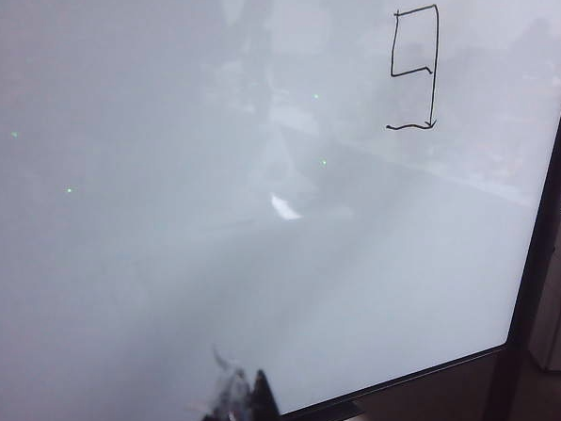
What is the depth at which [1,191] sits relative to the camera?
1.158ft

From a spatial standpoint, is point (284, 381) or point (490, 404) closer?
point (284, 381)

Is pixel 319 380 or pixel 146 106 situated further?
pixel 319 380

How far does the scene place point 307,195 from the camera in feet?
1.557

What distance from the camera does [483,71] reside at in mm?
510

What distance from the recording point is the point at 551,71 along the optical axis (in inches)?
21.79

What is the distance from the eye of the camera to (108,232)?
40.2 cm

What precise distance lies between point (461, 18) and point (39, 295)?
51.7 cm

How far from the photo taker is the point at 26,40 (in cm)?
32.0

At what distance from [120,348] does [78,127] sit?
0.235 metres

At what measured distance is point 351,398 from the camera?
62.1 cm

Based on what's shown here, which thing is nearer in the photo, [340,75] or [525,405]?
[340,75]

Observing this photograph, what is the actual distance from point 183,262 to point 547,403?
1.566m

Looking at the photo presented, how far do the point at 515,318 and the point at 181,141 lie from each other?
63.7 centimetres

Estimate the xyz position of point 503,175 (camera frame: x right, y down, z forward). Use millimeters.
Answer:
(307, -48, 587)

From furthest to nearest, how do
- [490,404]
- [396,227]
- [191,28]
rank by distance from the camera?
[490,404] → [396,227] → [191,28]

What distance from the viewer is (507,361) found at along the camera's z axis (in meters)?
0.762

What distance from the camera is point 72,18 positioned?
12.82 inches

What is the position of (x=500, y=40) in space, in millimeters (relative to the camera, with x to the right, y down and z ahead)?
(259, -200, 504)

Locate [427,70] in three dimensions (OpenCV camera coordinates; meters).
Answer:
(0.165, -0.157, 0.478)

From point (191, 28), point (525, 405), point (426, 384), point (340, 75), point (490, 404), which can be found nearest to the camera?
point (191, 28)

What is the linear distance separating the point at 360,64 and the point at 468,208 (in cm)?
27.1

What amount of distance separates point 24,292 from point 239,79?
0.276 metres
